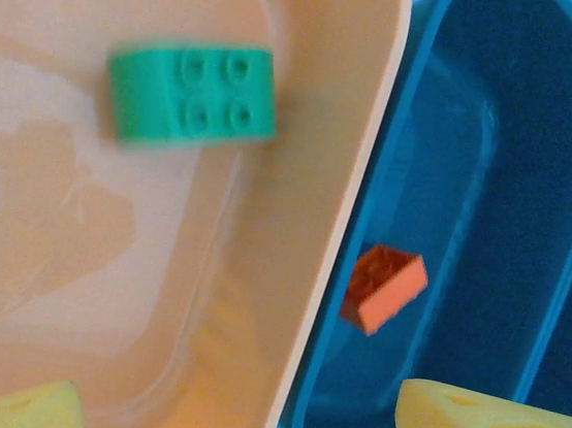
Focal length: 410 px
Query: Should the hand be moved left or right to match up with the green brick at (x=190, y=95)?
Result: Left
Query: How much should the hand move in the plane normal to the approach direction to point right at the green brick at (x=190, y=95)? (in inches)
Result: Left: 0.6 inches, then up: 2.3 inches
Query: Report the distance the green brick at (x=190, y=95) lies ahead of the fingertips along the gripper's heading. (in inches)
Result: 2.8 inches
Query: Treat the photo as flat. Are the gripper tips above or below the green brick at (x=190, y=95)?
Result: Below
